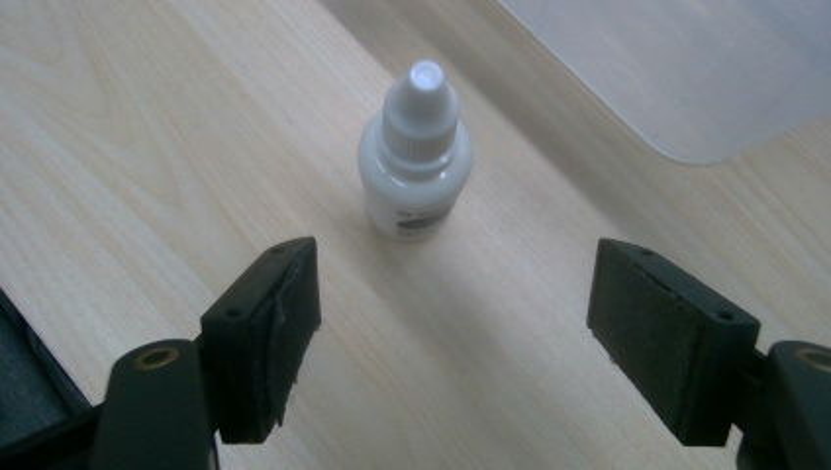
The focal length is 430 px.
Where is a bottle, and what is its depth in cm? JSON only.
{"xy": [416, 151], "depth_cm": 9.5}
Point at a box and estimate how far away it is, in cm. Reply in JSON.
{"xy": [684, 67], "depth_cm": 17.9}
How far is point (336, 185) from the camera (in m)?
0.159
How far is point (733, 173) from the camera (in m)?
0.170
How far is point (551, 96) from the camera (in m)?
0.172
